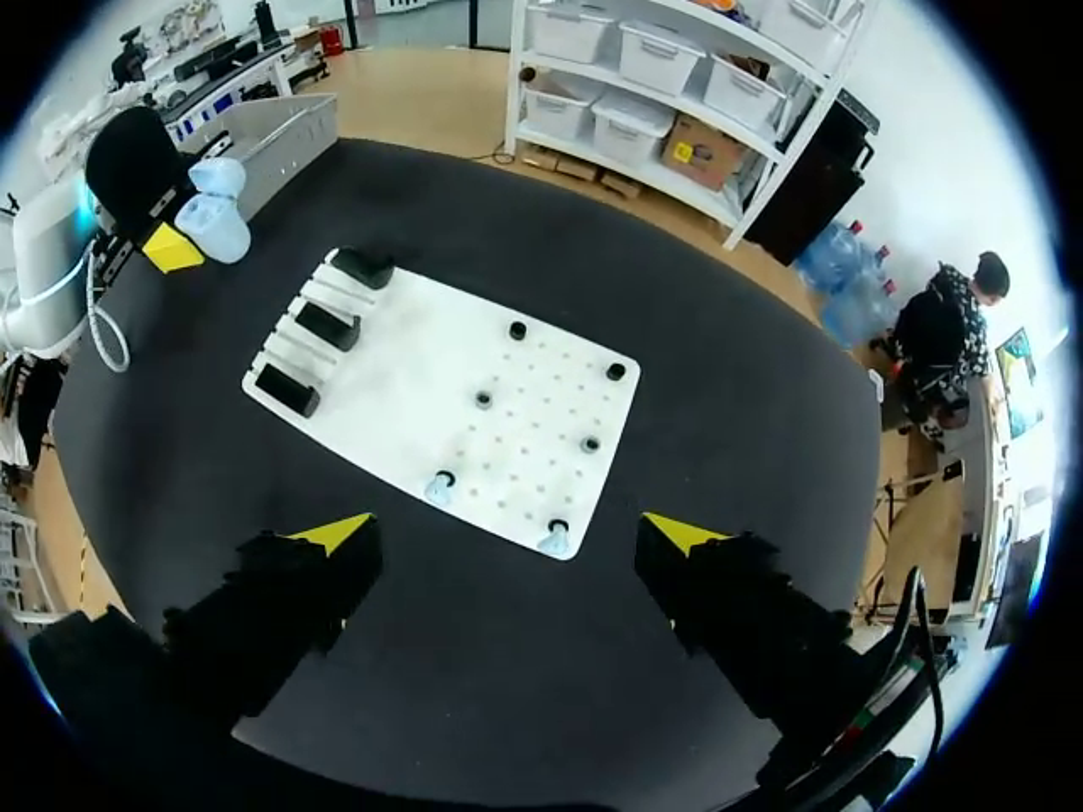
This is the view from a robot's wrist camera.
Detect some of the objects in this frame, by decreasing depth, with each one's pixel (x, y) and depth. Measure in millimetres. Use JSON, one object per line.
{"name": "cardboard box", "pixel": [540, 158], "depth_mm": 1420}
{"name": "cardboard box", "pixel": [566, 164], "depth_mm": 1396}
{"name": "cardboard box", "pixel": [628, 188], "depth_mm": 1369}
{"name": "white shelf", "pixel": [725, 207], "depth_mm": 1257}
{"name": "white storage box", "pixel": [555, 105], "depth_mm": 1138}
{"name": "cardboard box", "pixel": [694, 149], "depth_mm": 1136}
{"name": "white storage box", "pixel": [630, 129], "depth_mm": 1080}
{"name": "white pegboard", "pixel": [508, 423], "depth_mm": 249}
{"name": "light blue plastic piece", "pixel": [437, 491], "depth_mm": 197}
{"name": "light blue plastic piece", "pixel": [555, 543], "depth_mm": 194}

